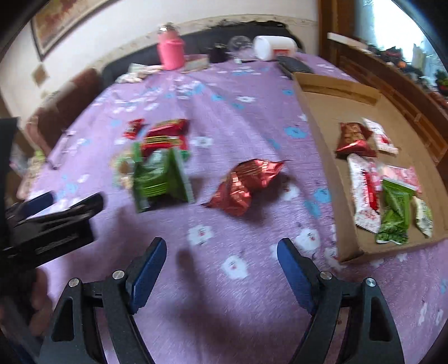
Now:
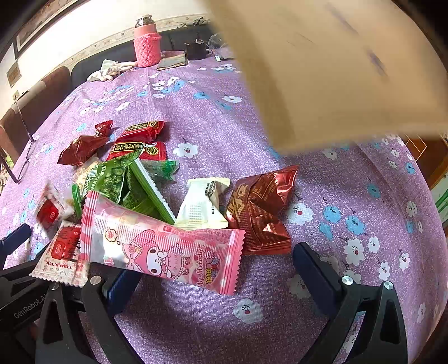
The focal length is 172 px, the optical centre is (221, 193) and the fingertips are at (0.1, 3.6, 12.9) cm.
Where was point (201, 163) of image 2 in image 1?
[213, 151]
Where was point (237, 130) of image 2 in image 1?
[245, 126]
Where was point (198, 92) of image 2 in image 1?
[215, 94]
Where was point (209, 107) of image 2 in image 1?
[224, 107]
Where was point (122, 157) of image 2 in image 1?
[155, 147]
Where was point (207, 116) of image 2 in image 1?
[222, 115]
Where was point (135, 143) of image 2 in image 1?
[162, 137]
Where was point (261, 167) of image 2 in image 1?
[260, 155]
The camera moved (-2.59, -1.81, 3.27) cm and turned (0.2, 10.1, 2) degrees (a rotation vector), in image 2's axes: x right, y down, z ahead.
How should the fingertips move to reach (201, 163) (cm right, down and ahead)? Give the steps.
In image 1: (213, 151)
Lens distortion: small
Without the rotation = (213, 151) rotated by (-0.2, -10.1, -2) degrees = (181, 151)
Disparity in x = 181 - 201 = -20 px
Pixels from centre = 181 - 221 = -40 px
Depth = (focal length * move right - pixels from centre * move ahead) / disparity = (172 * (-2.59) - (-40) * 3.27) / (-20) = (-445.48 - (-130.8)) / (-20) = -314.68 / (-20) = 15.7 cm
Right of the camera = (x - centre x) * depth / focal length = (201 - 221) * 15.7 / 172 = -1.8 cm
Down from the camera = (y - centre y) * depth / focal length = (163 - 193) * 15.7 / 172 = -2.7 cm
From the fingertips = (right, down, depth) - fingertips = (-1.8, -2.7, 15.7) - (0.1, 3.6, 12.9) = (-1.9, -6.3, 2.8) cm
Between the fingers? no
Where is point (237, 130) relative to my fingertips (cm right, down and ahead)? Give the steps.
In image 1: (245, 126)
Lens distortion: small
Without the rotation = (245, 126) rotated by (-0.2, -10.1, -2) degrees = (212, 127)
Disparity in x = 212 - 237 = -25 px
Pixels from centre = 212 - 221 = -9 px
Depth = (focal length * move right - pixels from centre * move ahead) / disparity = (172 * (-2.59) - (-9) * 3.27) / (-25) = (-445.48 - (-29.43)) / (-25) = -416.05 / (-25) = 16.6 cm
Right of the camera ~ 1.7 cm
Down from the camera ~ -6.4 cm
From the fingertips = (right, down, depth) - fingertips = (1.7, -6.4, 16.6) - (0.1, 3.6, 12.9) = (1.6, -10.0, 3.7) cm
Between the fingers? no
